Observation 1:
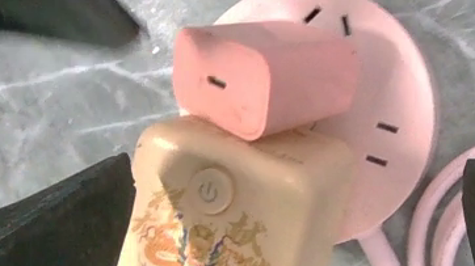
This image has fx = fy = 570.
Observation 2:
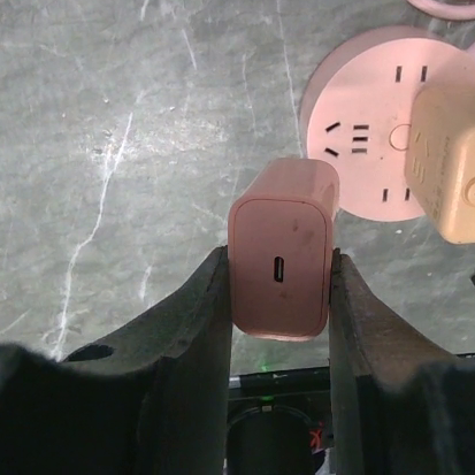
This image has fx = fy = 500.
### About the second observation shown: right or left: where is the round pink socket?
right

